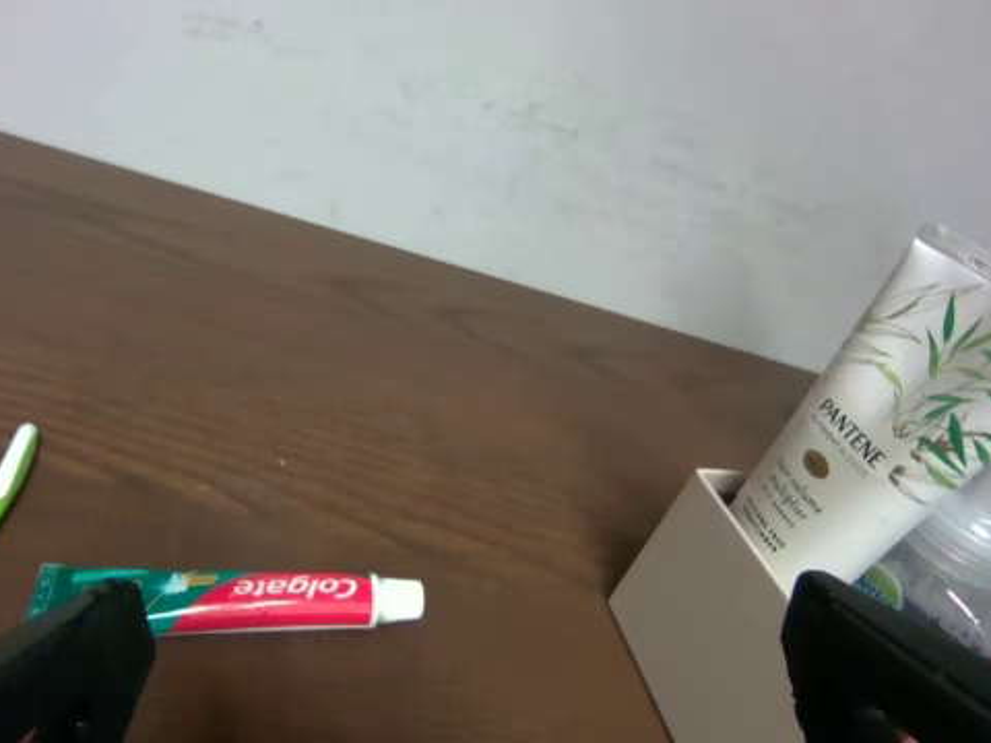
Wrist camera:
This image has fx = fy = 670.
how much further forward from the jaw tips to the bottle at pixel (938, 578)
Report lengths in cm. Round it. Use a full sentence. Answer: The remaining forward travel before the fingers are even with the bottle at pixel (938, 578) is 11 centimeters.
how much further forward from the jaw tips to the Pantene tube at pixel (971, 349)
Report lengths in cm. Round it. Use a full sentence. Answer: The remaining forward travel before the fingers are even with the Pantene tube at pixel (971, 349) is 12 centimeters.
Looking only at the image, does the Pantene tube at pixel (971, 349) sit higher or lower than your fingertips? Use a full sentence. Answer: The Pantene tube at pixel (971, 349) is higher in the image.
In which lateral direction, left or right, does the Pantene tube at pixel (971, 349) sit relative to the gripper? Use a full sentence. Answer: To grasp the Pantene tube at pixel (971, 349), the jaws have to slide right.
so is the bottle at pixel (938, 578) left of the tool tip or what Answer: No.
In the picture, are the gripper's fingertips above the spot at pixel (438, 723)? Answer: Yes.
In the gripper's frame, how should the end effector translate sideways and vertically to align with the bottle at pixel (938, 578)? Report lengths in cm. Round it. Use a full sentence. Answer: Aligning the claw with the bottle at pixel (938, 578) in the end effector's frame takes 18 centimeters right and 10 centimeters down.
